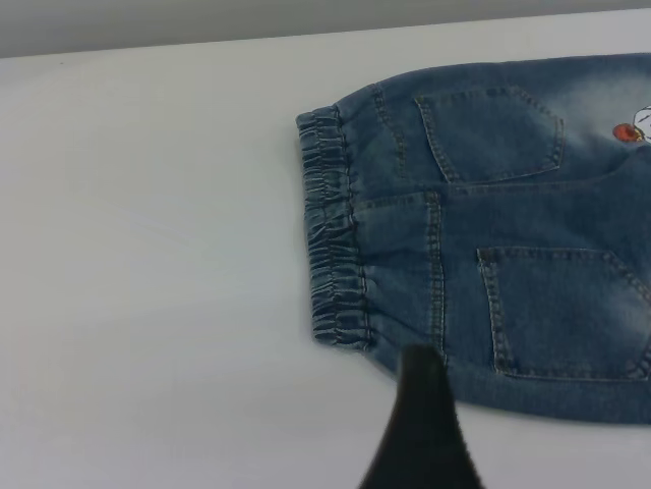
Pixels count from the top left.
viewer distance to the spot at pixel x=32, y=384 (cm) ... 46.2
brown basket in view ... No
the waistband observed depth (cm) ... 52.0
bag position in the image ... Not in the image
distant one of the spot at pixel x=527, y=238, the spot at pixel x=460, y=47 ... spot at pixel x=460, y=47
